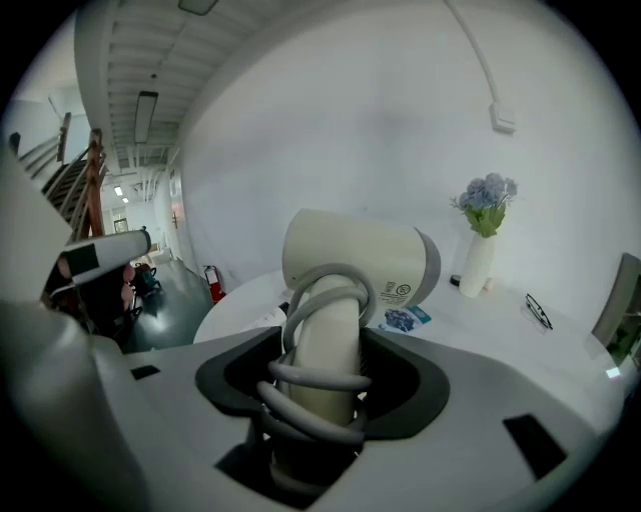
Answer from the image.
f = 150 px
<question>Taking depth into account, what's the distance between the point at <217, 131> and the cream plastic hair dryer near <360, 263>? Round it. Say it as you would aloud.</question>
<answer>sixty-three inches</answer>
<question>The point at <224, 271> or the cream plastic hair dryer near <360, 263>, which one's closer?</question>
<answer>the cream plastic hair dryer near <360, 263></answer>
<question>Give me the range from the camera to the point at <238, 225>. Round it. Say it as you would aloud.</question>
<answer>forty-one inches</answer>
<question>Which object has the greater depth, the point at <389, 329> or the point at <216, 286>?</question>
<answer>the point at <216, 286></answer>
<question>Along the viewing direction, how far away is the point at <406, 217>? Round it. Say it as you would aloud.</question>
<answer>nineteen inches</answer>
